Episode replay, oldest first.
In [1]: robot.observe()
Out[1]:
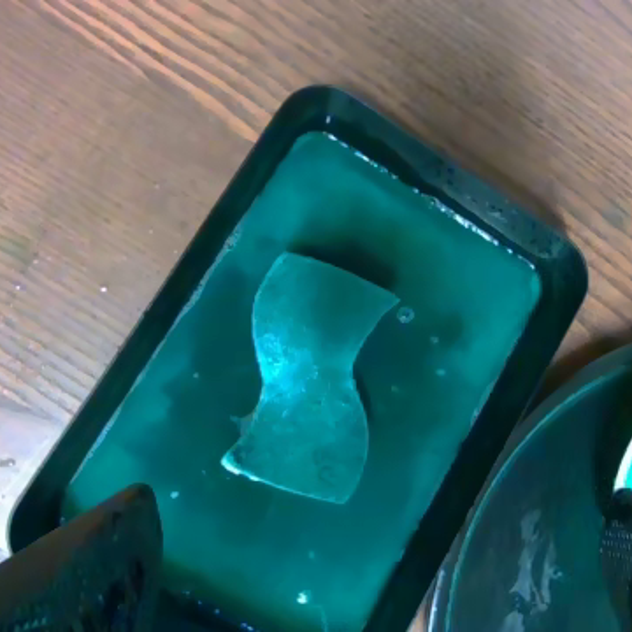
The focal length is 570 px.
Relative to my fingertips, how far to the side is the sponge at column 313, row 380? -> Left 1.3in
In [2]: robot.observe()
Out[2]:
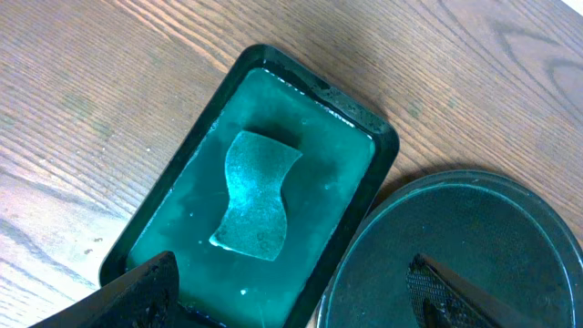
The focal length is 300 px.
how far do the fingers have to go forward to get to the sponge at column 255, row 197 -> 7.0in
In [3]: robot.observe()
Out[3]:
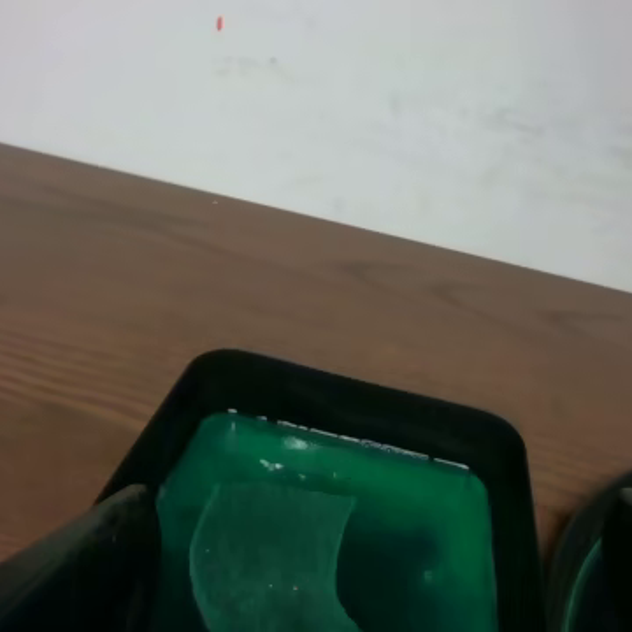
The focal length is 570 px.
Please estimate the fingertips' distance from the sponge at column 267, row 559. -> 6.2in
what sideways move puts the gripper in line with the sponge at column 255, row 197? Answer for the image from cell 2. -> Left 1.5in
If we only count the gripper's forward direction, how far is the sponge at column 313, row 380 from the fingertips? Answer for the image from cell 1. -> 6.9in
